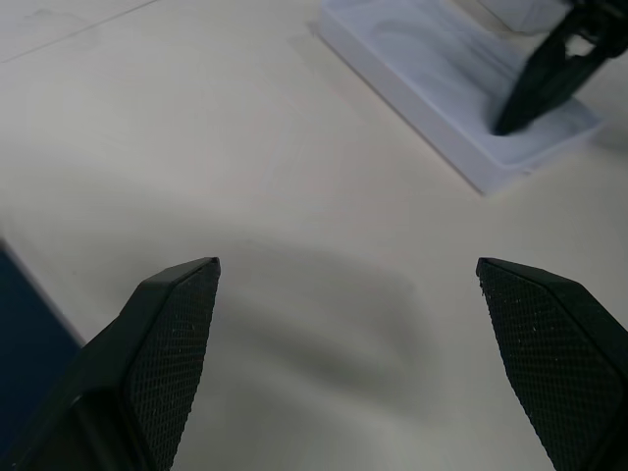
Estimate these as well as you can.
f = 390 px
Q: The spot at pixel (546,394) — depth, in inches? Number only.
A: 2.8
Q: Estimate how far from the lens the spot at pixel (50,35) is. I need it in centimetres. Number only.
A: 22.4
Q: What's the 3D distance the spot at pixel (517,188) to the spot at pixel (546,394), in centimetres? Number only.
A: 15.5
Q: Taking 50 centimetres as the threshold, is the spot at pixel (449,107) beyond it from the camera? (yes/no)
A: No.
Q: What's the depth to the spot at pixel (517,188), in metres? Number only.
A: 0.201
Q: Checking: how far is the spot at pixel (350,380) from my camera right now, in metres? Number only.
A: 0.130
